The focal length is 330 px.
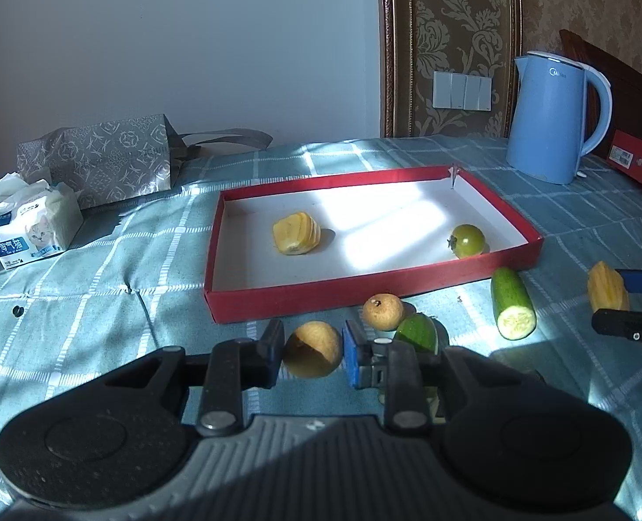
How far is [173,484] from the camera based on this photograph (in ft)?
0.137

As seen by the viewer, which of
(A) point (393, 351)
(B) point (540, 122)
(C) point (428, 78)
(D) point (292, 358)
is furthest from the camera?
(C) point (428, 78)

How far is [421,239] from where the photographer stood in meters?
0.329

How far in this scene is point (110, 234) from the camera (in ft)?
1.198

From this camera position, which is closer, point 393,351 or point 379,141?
point 393,351

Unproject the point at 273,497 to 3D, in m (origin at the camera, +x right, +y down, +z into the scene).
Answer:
(-0.007, 0.039, 0.042)

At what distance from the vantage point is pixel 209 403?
0.218 feet

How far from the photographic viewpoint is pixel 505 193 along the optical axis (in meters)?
0.425

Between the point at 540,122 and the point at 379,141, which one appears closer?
the point at 540,122

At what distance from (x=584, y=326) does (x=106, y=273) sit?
0.478 metres

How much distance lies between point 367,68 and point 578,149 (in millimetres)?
494

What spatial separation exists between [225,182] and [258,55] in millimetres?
365

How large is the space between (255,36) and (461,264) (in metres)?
0.641

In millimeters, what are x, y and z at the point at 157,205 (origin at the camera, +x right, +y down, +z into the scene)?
(-232, -76, 418)

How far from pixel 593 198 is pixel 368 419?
2.012 ft

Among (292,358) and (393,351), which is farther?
(292,358)

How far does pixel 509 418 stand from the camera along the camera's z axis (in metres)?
0.056

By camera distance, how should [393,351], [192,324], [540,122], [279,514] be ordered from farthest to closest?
[540,122]
[192,324]
[393,351]
[279,514]

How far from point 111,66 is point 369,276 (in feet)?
2.458

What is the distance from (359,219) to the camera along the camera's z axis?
14.21 inches

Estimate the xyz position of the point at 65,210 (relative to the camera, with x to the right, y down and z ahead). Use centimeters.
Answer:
(-34.6, -6.4, 34.0)

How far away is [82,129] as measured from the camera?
0.362 meters

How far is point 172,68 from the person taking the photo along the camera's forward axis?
0.580 metres
